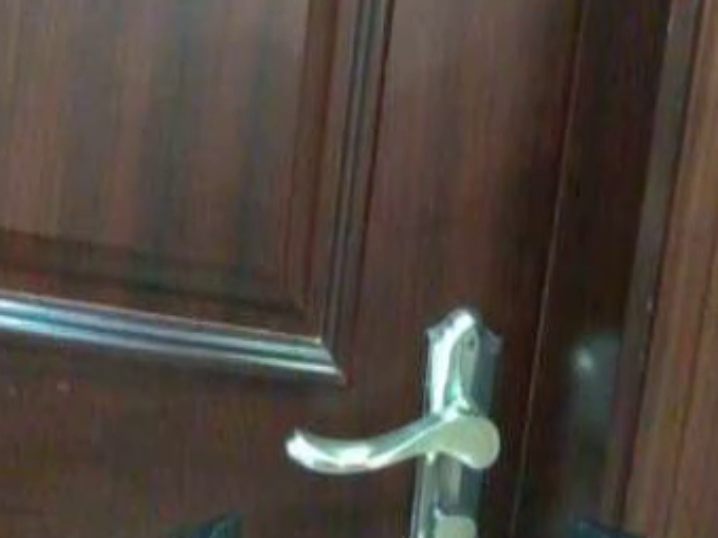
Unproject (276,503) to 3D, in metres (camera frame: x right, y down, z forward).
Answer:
(-0.049, 0.106, 0.410)

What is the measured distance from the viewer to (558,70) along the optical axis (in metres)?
0.409

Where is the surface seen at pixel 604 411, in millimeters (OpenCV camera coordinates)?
(124, 54, 341)

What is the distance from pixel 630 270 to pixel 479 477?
0.428ft

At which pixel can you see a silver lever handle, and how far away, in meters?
(392, 447), 0.368 meters

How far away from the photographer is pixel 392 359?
1.349ft

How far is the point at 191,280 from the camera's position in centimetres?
39.5

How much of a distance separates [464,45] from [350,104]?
0.071 m

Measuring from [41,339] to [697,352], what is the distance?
0.342 meters

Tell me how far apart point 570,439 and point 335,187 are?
0.553 feet

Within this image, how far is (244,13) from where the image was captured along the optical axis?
0.386 meters

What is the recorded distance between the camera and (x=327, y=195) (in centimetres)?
40.0

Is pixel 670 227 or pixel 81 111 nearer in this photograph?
pixel 670 227

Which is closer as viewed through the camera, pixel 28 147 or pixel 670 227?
pixel 670 227

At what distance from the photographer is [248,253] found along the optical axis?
39.7 centimetres

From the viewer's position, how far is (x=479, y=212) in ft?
1.345

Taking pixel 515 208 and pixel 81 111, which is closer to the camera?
pixel 81 111

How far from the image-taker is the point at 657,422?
31.7 centimetres
